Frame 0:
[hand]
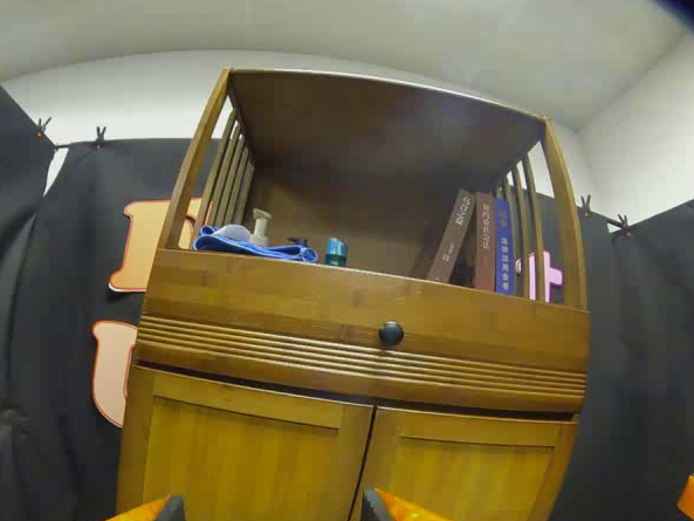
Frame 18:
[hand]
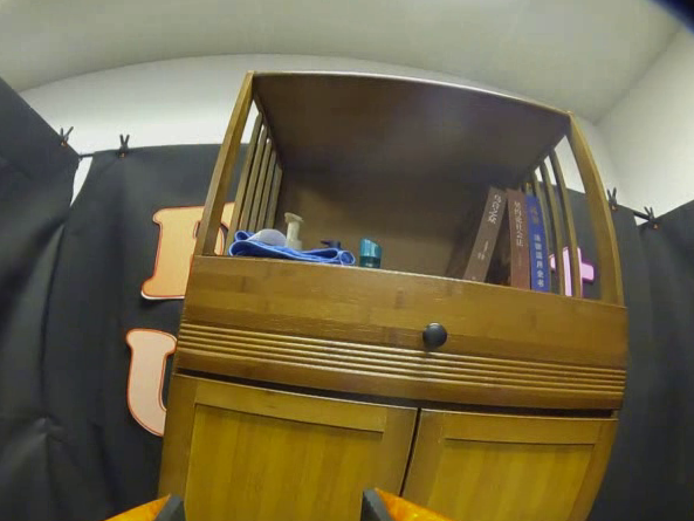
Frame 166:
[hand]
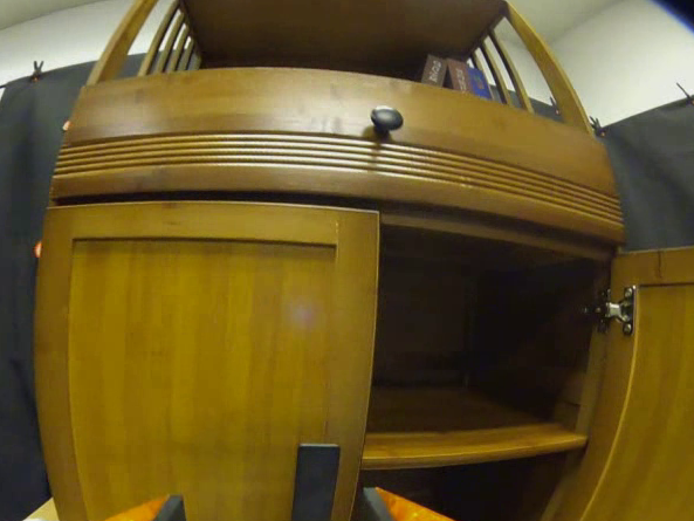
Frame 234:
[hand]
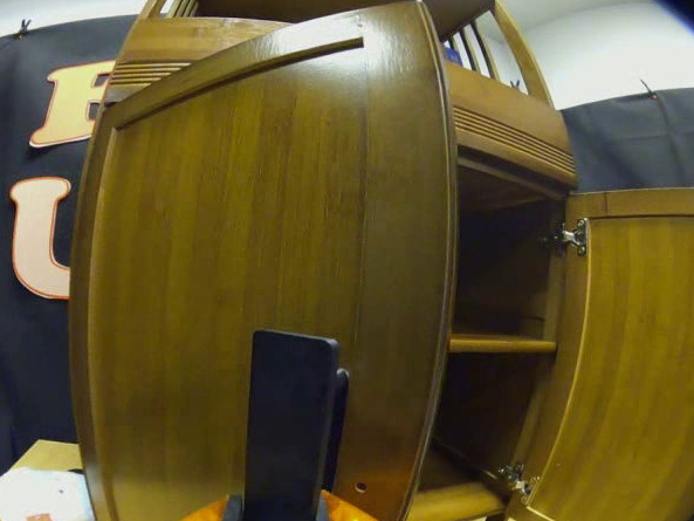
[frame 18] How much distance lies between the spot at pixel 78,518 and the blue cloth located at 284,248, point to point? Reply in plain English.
The vector from the spot at pixel 78,518 to the blue cloth located at 284,248 has a length of 1140 mm.

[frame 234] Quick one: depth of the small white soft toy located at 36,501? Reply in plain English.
The small white soft toy located at 36,501 is at a depth of 270 mm.

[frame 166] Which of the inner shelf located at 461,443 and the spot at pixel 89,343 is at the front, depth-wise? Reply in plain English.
Of the spot at pixel 89,343 and the inner shelf located at 461,443, the one nearer the lens is the spot at pixel 89,343.

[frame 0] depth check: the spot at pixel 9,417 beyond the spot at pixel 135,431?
Yes

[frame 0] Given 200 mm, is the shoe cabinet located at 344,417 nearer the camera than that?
No

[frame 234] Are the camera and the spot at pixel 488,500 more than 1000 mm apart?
No

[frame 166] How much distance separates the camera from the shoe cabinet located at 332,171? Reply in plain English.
The photo places the shoe cabinet located at 332,171 at a depth of 275 mm.

